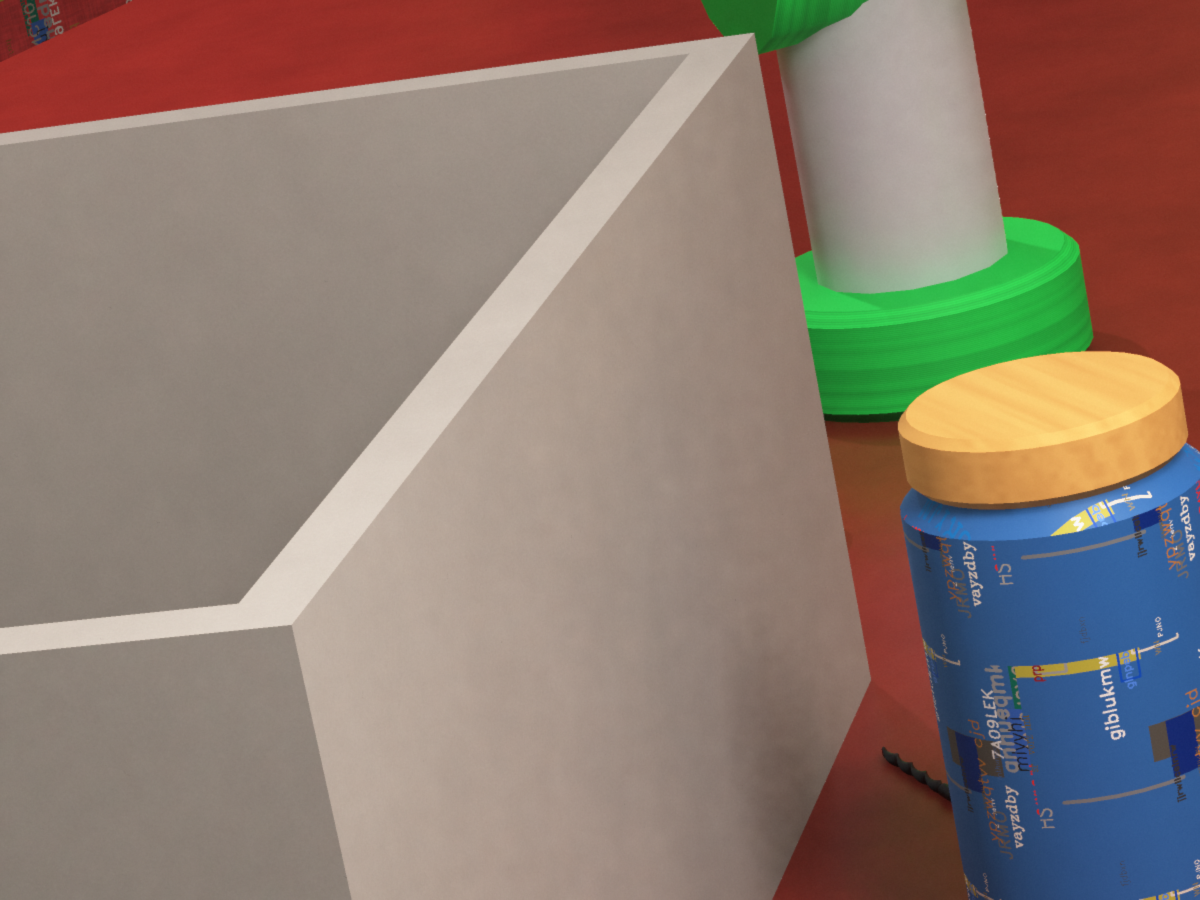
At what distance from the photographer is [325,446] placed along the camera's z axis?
1.183 meters

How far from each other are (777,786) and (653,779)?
10.8 cm

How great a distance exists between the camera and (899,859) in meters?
1.070

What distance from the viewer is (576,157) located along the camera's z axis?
1.142 meters

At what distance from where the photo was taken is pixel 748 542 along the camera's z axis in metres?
1.076

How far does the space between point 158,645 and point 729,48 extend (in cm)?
38.7

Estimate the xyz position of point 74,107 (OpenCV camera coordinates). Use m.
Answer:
(-0.231, -0.151, 2.057)

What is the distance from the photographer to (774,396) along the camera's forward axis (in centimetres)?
111.6

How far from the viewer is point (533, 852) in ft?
2.907

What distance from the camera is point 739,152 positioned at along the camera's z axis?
1108 mm

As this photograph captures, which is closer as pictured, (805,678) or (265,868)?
(265,868)

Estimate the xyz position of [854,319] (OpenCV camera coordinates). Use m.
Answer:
(0.075, -0.039, 1.382)

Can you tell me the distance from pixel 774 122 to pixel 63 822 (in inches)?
40.29

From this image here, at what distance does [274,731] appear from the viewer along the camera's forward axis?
0.775m

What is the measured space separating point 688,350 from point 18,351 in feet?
0.744

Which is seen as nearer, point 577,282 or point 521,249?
point 577,282

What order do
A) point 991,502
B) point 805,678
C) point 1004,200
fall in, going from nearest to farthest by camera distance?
point 991,502, point 805,678, point 1004,200

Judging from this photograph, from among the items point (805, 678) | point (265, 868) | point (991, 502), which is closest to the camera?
point (265, 868)

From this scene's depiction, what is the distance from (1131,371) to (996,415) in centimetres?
3.2

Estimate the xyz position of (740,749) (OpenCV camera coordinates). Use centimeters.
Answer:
(3.2, 6.7, 104.8)

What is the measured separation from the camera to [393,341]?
1.169 m

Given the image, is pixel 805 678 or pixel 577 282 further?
pixel 805 678

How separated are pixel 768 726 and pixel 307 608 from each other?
31.4 cm
